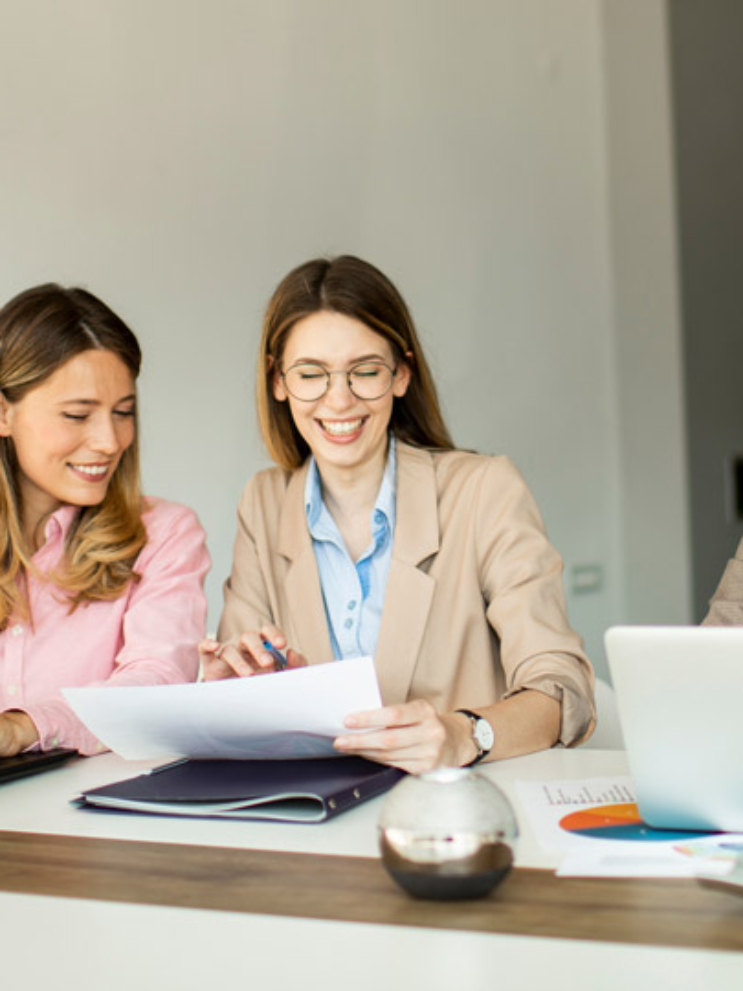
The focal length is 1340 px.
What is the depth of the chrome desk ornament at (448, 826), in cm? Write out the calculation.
Endpoints: (377, 834), (518, 834)
Physical span ≈ 10.9 cm
Span in pixels = 518 − 377 = 141 px
Depth = focal length × physical span ÷ span in pixels = 1340 × 10.9 ÷ 141 = 103.6 cm
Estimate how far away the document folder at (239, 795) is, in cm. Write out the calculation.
Endpoints: (80, 795), (391, 789)
Physical span ≈ 33.5 cm
Span in pixels = √((391 − 80)² + (795 − 789)²) = 311 px
Depth = focal length × physical span ÷ span in pixels = 1340 × 33.5 ÷ 311 = 144.3 cm
